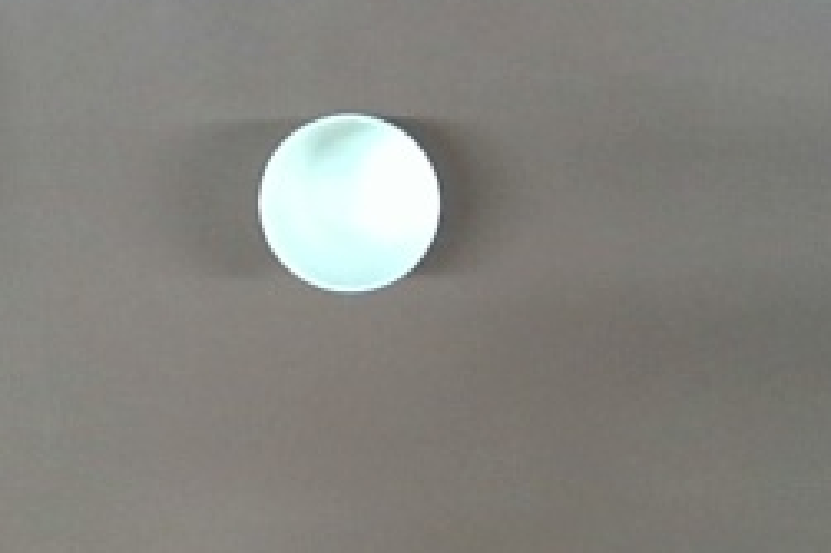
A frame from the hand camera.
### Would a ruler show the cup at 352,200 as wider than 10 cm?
No

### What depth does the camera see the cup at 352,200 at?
54.6 cm

